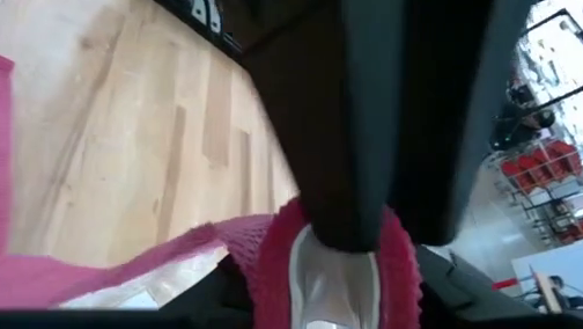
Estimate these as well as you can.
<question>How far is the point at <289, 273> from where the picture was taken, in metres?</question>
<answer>I'd say 0.067 metres.</answer>
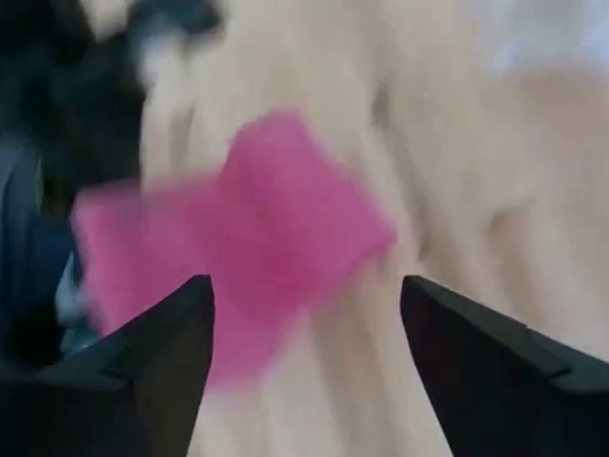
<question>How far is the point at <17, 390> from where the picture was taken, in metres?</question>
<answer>I'd say 0.033 metres.</answer>
